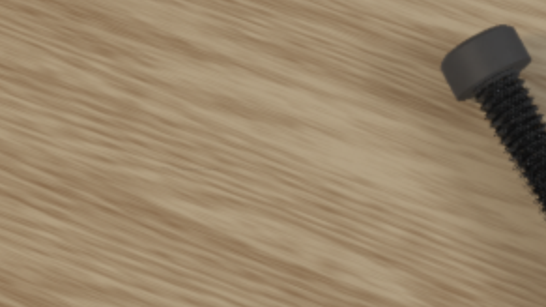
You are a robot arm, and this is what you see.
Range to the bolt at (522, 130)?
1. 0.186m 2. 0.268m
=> 2. 0.268m
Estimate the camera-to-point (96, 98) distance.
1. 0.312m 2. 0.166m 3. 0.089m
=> 1. 0.312m
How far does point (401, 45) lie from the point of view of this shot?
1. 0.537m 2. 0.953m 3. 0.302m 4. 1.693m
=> 3. 0.302m
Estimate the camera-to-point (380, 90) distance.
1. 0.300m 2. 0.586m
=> 1. 0.300m
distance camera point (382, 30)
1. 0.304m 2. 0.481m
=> 1. 0.304m
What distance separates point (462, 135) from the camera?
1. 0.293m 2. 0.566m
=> 1. 0.293m
